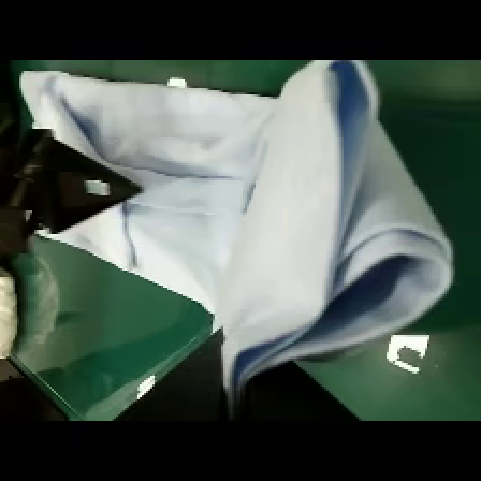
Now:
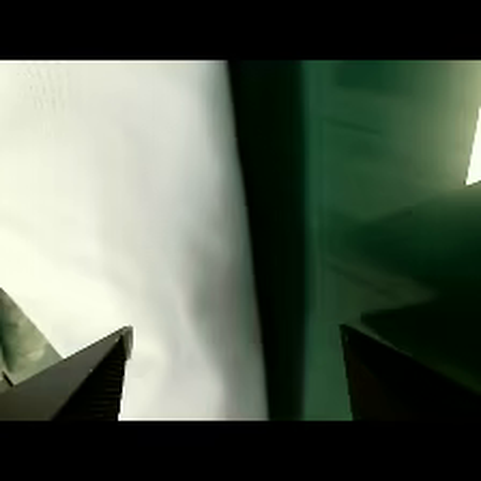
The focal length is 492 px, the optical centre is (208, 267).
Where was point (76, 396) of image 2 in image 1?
on the gripper
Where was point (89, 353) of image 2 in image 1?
on the gripper
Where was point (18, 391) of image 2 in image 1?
on the gripper
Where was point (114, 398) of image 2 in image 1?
on the gripper
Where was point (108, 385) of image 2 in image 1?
on the gripper
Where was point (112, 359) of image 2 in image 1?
on the gripper
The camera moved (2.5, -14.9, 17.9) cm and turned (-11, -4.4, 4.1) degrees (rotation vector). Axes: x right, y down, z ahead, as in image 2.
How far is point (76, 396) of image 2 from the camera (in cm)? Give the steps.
Same point in image 1: it moves with the camera, so can't triangulate
Depth by eye ≈ 11.8 cm
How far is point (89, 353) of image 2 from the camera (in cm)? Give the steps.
Same point in image 1: it moves with the camera, so can't triangulate
Depth by eye ≈ 14.0 cm
